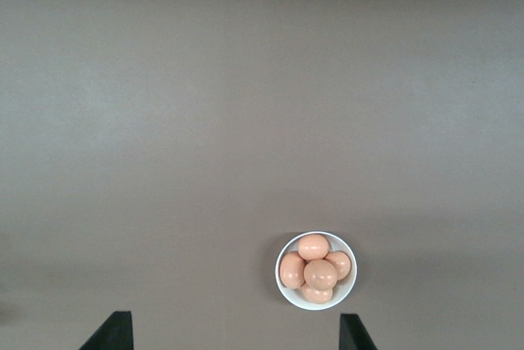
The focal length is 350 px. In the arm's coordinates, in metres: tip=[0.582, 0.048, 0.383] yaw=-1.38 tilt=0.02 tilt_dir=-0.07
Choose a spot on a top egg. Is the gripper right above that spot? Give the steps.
Top egg: at (313, 245)
Going straight down, the gripper lands at: (252, 206)
Error right in the picture: about 0.088 m
Error up in the picture: about -0.051 m
Picture right, in the arm's axes = (cos(yaw), sin(yaw)) = (cos(-1.38), sin(-1.38)) = (0.190, -0.982)
Picture up, in the arm's axes = (-sin(yaw), cos(yaw)) = (0.982, 0.190)
Move = error right * picture right + error up * picture up = 0.088 * (0.190, -0.982) + (-0.051) * (0.982, 0.190) = (-0.033, -0.096) m
New position = tip + move = (0.582, 0.048) + (-0.033, -0.096) = (0.549, -0.048) m
Length of the move = sqrt((-0.033)^2 + (-0.096)^2) = 0.102 m
Lined up (within 0.02 m)? 0.102 >= 0.02, so no
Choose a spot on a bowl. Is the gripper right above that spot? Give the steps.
Bowl: at (344, 286)
Going straight down, the gripper lands at: (252, 206)
Error right in the picture: about 0.135 m
Error up in the picture: about -0.117 m
Picture right, in the arm's axes = (cos(yaw), sin(yaw)) = (cos(-1.38), sin(-1.38)) = (0.190, -0.982)
Picture up, in the arm's axes = (-sin(yaw), cos(yaw)) = (0.982, 0.190)
Move = error right * picture right + error up * picture up = 0.135 * (0.190, -0.982) + (-0.117) * (0.982, 0.190) = (-0.089, -0.155) m
New position = tip + move = (0.582, 0.048) + (-0.089, -0.155) = (0.493, -0.107) m
Length of the move = sqrt((-0.089)^2 + (-0.155)^2) = 0.179 m
Lined up (within 0.02 m)? 0.179 >= 0.02, so no
